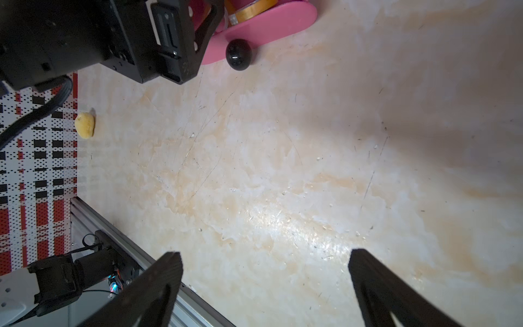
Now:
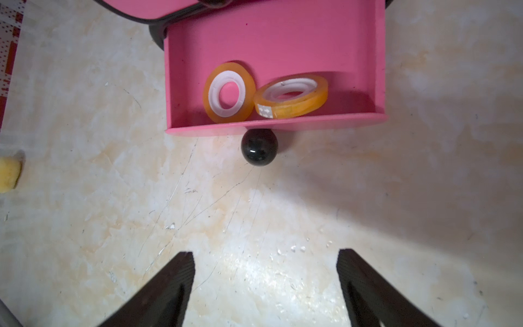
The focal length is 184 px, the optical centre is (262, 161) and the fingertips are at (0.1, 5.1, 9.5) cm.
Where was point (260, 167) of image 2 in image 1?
[243, 74]
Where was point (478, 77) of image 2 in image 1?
out of view
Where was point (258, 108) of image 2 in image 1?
[230, 19]
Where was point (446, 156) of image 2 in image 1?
[367, 34]
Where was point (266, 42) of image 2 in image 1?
out of view
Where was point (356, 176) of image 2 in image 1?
[307, 67]
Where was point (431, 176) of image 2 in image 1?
[357, 53]
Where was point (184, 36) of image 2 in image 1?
out of view
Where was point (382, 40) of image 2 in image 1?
out of view
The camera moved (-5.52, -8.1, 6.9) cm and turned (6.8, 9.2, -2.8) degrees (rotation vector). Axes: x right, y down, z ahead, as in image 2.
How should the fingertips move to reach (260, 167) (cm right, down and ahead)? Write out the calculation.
Same point in image 1: (243, 74)
Lens distortion: small, but non-square pixels can throw off triangulation
Depth by eye ≈ 17.7 cm
Right of the camera = (x − centre x) × depth ÷ focal length = (260 − 262) × 17.7 ÷ 184 = -0.2 cm
Down from the camera = (y − centre y) × depth ÷ focal length = (167 − 161) × 17.7 ÷ 184 = 0.6 cm
From the fingertips = (right, down, depth) − fingertips = (-0.2, 0.6, 17.7) − (0.1, 5.1, 9.5) = (-0.3, -4.5, 8.2) cm
Is that point where the fingertips would close? no
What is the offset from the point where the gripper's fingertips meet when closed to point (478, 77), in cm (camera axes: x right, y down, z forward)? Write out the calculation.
Same point in image 1: out of view, so can't triangulate
Depth by eye ≈ 12.5 cm
Right of the camera ≈ 14.8 cm
Down from the camera ≈ -5.3 cm
From the fingertips = (right, down, depth) − fingertips = (14.8, -5.3, 12.5) − (0.1, 5.1, 9.5) = (14.7, -10.4, 3.0) cm
Is that point where the fingertips would close? no
